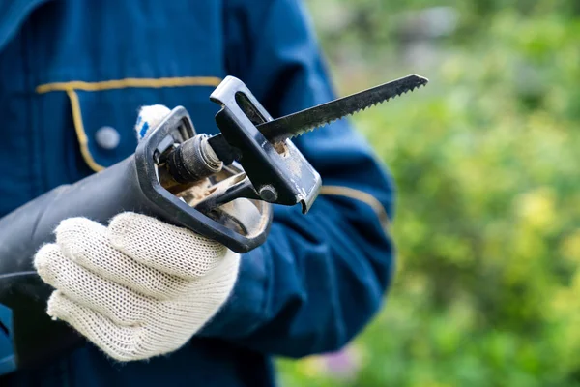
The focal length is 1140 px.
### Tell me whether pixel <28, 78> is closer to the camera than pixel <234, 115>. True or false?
false

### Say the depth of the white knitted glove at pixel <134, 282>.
69.7 centimetres

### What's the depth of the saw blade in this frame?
65.1 centimetres

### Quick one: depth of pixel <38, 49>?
79.1 centimetres

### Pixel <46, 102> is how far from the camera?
78.6 centimetres

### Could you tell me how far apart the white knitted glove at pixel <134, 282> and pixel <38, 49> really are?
19.8 centimetres

